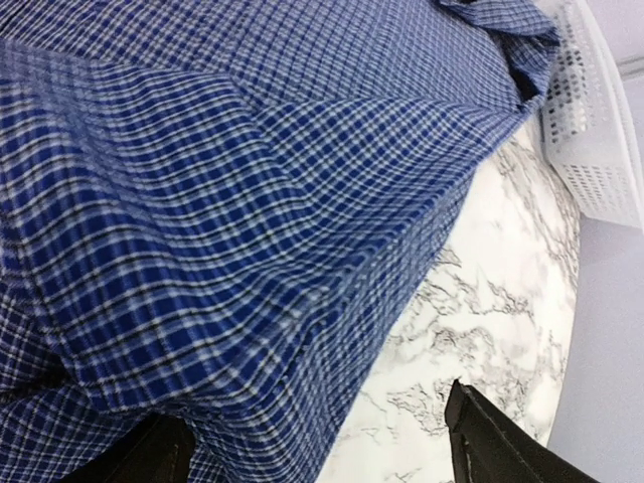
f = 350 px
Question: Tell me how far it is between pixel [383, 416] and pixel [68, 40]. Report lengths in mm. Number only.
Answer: 239

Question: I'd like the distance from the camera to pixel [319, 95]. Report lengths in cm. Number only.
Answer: 16.3

